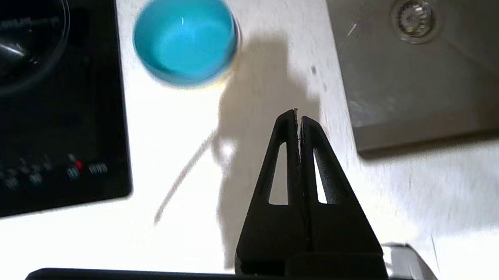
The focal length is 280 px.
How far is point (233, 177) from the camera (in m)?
0.339
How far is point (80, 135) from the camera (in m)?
0.358
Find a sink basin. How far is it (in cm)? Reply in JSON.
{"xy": [423, 60], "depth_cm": 37.1}
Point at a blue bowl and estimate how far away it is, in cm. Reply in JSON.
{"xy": [186, 35], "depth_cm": 34.8}
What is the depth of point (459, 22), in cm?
38.0
